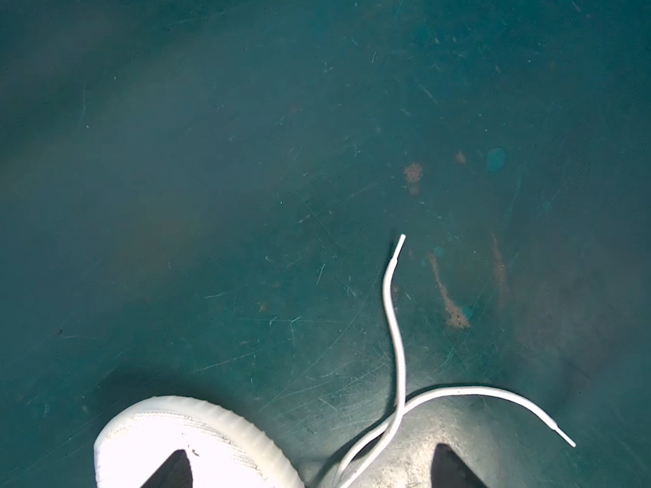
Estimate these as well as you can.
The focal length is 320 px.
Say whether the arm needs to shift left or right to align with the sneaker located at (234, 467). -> I'd say left.
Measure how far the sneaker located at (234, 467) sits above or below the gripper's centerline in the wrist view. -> Approximately 3.7 inches down.
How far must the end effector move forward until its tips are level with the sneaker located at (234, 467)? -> About 2.4 inches along the axis.
